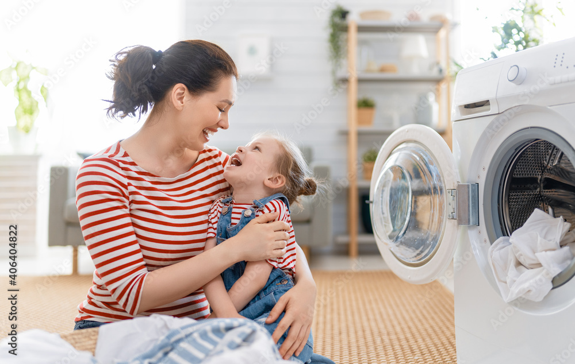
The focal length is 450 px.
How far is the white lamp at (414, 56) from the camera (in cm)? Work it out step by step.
Opposite edges: (414, 34), (414, 74)
Actual span ≈ 31.6 cm
Span in pixels = 74 - 34 = 40 px
Depth = focal length × actual span / span in pixels = 450 × 31.6 / 40 = 355.5 cm
